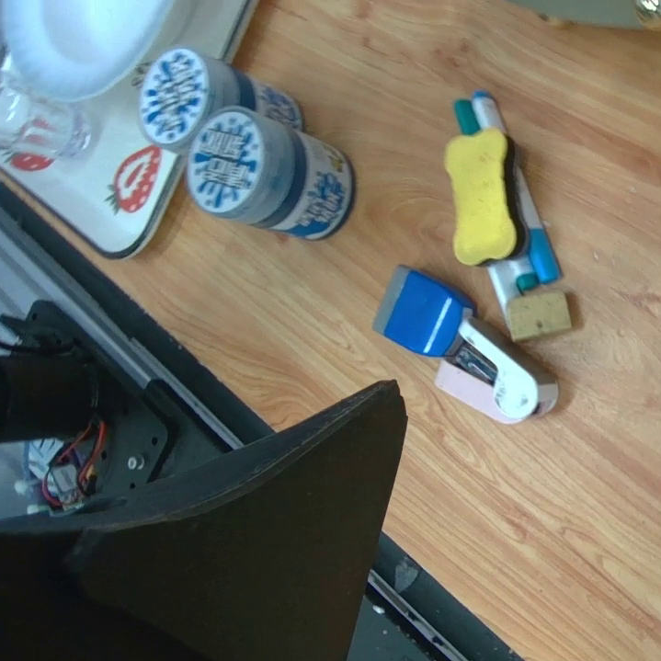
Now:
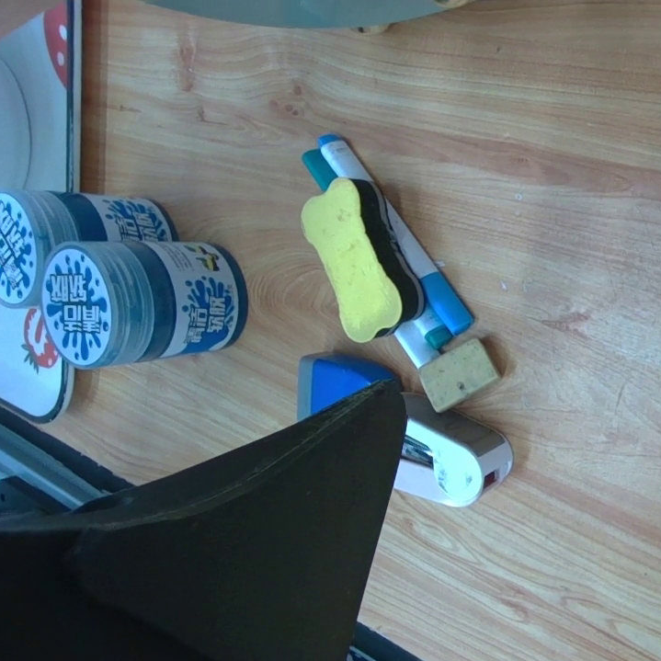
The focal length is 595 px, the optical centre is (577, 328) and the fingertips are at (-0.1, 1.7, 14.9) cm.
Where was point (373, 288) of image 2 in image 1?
[493, 223]
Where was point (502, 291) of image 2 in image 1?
[593, 260]
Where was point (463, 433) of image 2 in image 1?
[528, 364]
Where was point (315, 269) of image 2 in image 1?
[428, 197]
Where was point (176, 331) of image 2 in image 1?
[294, 210]
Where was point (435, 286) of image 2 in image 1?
[538, 239]
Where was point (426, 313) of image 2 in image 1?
[523, 258]
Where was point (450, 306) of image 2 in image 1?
[546, 259]
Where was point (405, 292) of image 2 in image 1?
[518, 235]
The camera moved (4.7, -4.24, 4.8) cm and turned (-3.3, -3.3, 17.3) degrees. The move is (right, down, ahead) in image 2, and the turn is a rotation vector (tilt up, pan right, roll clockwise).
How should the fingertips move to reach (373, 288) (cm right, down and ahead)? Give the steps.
Same point in image 1: (493, 223)
Lens distortion: small
Corrected for the turn = (493, 223) rotated by (3.3, 3.3, -17.3) degrees = (494, 214)
Disparity in x = 494 - 373 = 121 px
Pixels from centre = 494 - 577 = -83 px
Depth = (focal length * move right - pixels from centre * move ahead) / disparity = (595 * 4.7 - (-83) * 4.8) / 121 = (2796.5 - (-398.4)) / 121 = 3194.9 / 121 = 26.4 cm
Right of the camera = (x - centre x) * depth / focal length = (373 - 577) * 26.4 / 595 = -9.1 cm
Down from the camera = (y - centre y) * depth / focal length = (288 - 328) * 26.4 / 595 = -1.8 cm
From the fingertips = (right, down, depth) - fingertips = (-9.1, -1.8, 26.4) - (-0.1, 1.7, 14.9) = (-9.0, -3.5, 11.5) cm
If I closed now, would that point be between the fingertips? no
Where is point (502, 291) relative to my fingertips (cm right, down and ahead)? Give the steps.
Same point in image 1: (593, 260)
Lens distortion: small
Corrected for the turn = (593, 260) rotated by (3.3, 3.3, -17.3) degrees = (601, 218)
Disparity in x = 601 - 502 = 99 px
Pixels from centre = 601 - 577 = 24 px
Depth = (focal length * move right - pixels from centre * move ahead) / disparity = (595 * 4.7 - 24 * 4.8) / 99 = (2796.5 - 115.2) / 99 = 2681.3 / 99 = 27.1 cm
Right of the camera = (x - centre x) * depth / focal length = (502 - 577) * 27.1 / 595 = -3.4 cm
Down from the camera = (y - centre y) * depth / focal length = (291 - 328) * 27.1 / 595 = -1.7 cm
From the fingertips = (right, down, depth) - fingertips = (-3.4, -1.7, 27.1) - (-0.1, 1.7, 14.9) = (-3.3, -3.4, 12.2) cm
If I closed now, would that point be between the fingertips? no
